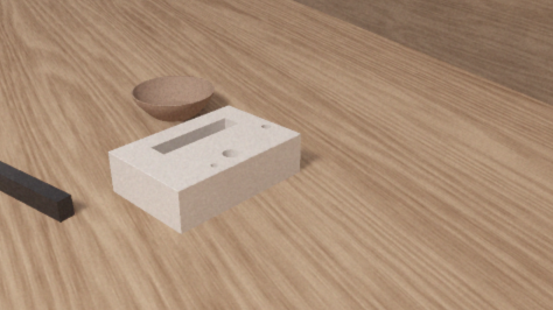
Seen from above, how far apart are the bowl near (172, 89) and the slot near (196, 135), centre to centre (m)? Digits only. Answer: 0.127
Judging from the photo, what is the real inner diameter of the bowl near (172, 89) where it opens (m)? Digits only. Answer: 0.077
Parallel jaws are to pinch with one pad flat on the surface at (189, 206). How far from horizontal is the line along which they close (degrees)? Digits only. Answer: 0
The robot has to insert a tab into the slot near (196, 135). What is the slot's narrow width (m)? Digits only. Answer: 0.016
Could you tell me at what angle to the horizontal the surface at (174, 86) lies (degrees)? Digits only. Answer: 54
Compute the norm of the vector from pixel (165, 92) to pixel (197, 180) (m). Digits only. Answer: 0.228
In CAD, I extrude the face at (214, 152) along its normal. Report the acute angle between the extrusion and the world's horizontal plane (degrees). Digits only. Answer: 90
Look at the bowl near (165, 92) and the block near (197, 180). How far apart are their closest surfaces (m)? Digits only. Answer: 0.045
